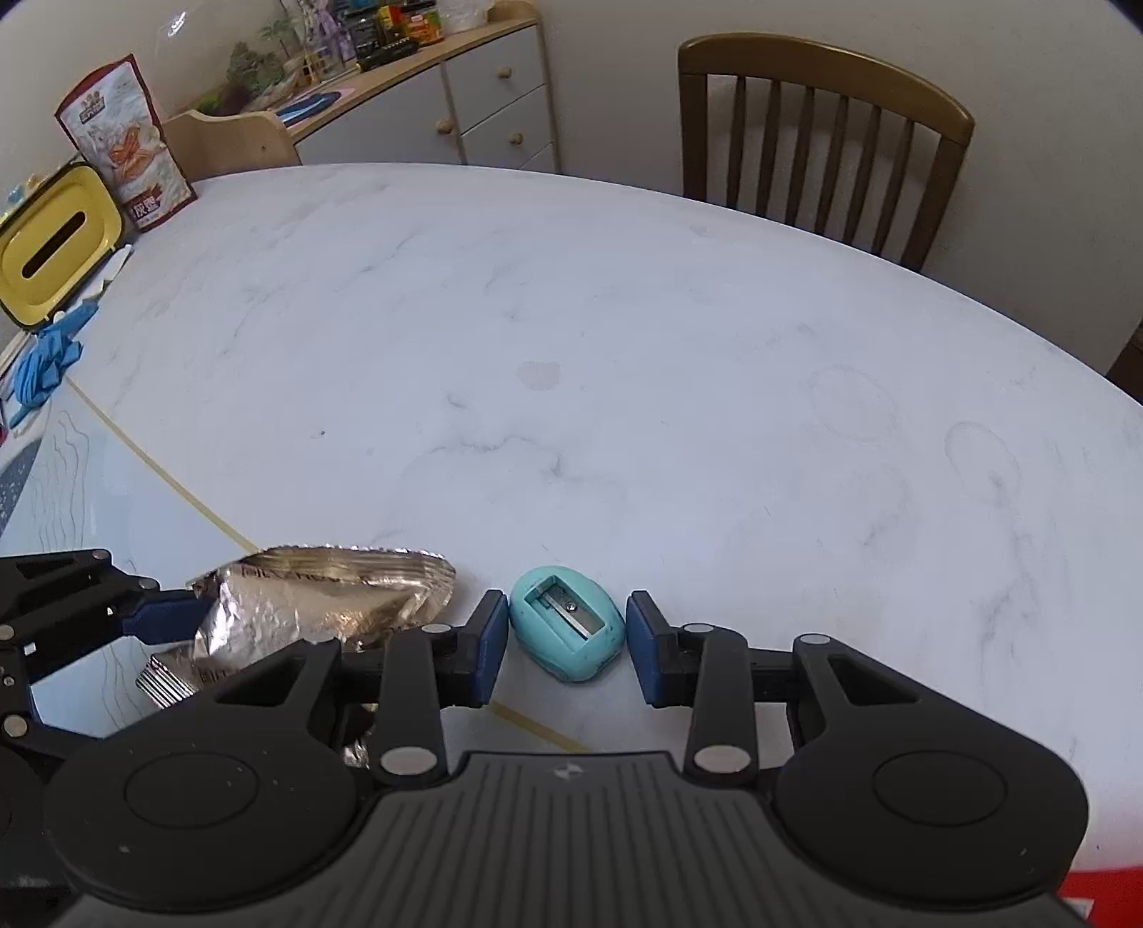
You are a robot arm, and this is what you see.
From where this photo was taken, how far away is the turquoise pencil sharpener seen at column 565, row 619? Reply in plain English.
About 14.3 cm.
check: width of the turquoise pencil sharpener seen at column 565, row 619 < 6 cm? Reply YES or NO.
YES
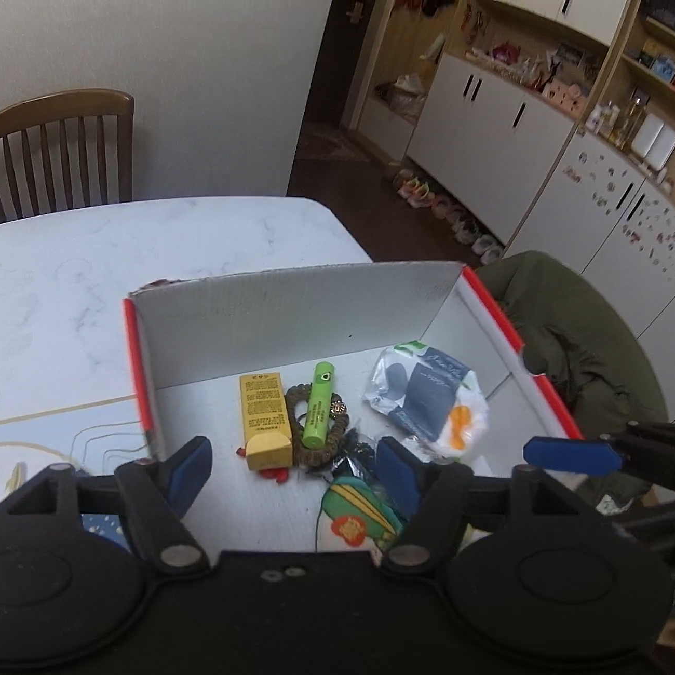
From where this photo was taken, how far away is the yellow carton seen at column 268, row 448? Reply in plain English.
About 23.8 cm.
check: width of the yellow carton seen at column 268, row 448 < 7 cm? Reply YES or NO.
YES
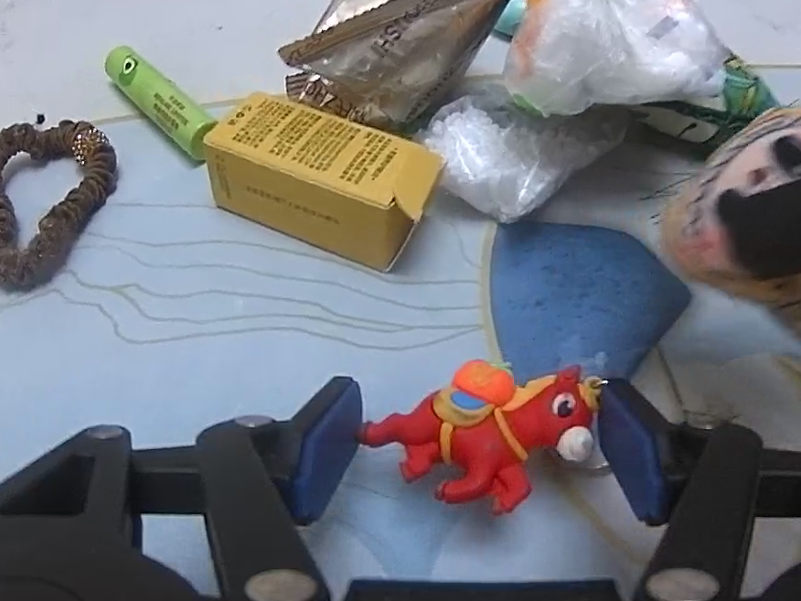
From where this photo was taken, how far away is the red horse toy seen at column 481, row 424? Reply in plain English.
About 14.6 cm.
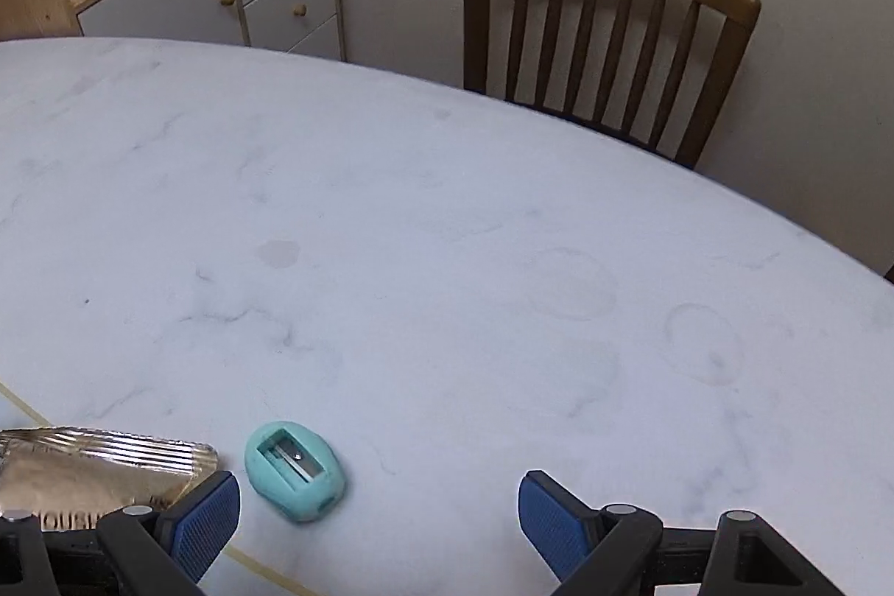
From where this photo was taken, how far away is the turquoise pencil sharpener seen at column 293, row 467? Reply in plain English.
About 18.8 cm.
